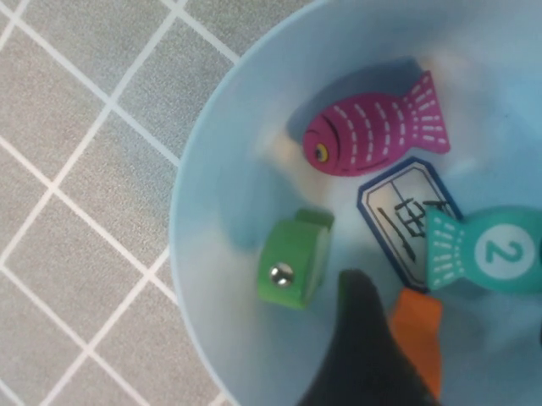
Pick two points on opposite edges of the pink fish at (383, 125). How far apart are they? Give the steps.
True span ≈ 4.1 cm
Endpoints: (303, 147), (440, 110)
Span in pixels = √((440 - 303)² + (147 - 110)²) = 142 px
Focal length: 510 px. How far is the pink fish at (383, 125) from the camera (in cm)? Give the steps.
Depth = focal length · true span / span in pixels = 510 · 4.1 / 142 = 14.7 cm
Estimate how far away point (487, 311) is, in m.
0.15
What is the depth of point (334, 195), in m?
0.16
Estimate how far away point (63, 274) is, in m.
0.20
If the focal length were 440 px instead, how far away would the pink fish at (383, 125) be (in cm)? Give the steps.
Depth = focal length · true span / span in pixels = 440 · 4.1 / 142 = 12.7 cm
